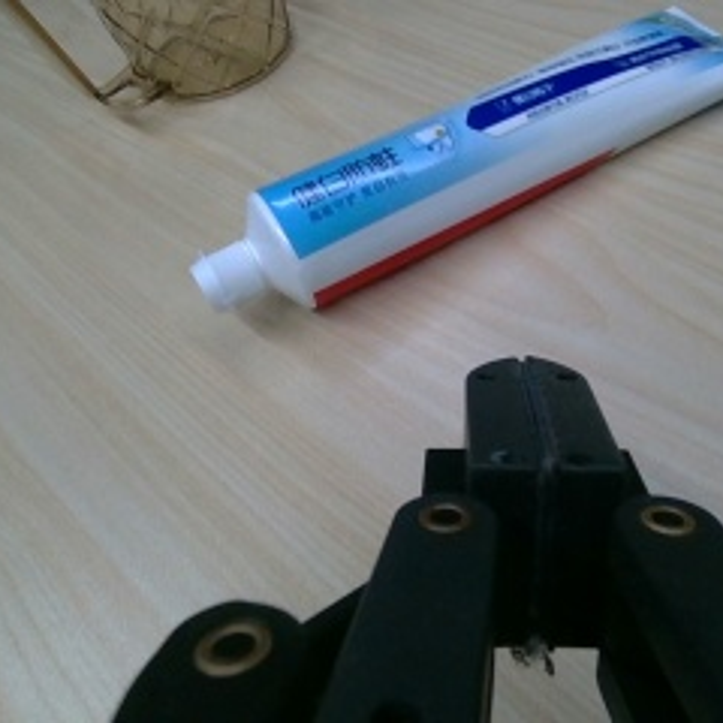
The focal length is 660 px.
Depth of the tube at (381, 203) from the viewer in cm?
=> 18.5 centimetres.
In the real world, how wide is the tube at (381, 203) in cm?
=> Best guess: 3.4 centimetres.
